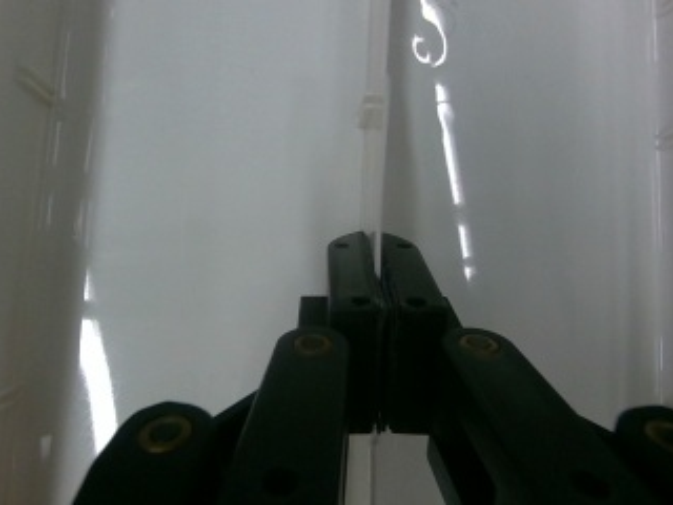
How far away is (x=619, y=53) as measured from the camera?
18.7cm

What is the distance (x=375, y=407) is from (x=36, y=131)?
16.5 cm

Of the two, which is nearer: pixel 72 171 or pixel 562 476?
pixel 562 476

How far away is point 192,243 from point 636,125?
0.603ft

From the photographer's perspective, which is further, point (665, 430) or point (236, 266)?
point (236, 266)

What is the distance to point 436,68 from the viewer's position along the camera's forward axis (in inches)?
7.29

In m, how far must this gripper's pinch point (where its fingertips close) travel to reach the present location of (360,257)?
0.008

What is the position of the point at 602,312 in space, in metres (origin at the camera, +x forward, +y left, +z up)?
(0.181, -0.104, -0.023)

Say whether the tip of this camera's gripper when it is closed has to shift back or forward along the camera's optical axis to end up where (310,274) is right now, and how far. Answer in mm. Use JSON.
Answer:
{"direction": "forward", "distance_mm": 66}

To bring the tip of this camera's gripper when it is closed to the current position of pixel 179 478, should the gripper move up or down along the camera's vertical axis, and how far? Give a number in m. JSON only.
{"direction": "down", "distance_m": 0.021}

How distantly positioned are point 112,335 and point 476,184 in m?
0.155

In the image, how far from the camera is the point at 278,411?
0.063 meters

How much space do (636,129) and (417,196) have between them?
9.3 cm

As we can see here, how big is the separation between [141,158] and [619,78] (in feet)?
0.642

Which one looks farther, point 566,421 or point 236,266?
point 236,266

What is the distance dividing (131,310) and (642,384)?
0.660 feet

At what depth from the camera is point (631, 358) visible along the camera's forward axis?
0.180 meters

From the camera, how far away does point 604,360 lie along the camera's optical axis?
0.179 metres

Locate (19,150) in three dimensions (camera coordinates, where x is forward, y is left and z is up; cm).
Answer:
(16.4, 11.7, 3.8)

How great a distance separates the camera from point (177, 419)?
64 mm

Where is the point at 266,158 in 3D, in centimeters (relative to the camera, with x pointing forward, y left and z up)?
(18.3, 2.8, 3.8)

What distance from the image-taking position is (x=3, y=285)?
0.520ft

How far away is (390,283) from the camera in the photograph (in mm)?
101

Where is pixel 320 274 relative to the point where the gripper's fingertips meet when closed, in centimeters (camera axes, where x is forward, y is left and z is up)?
(6.6, 1.2, -0.2)

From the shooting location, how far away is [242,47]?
0.186 metres
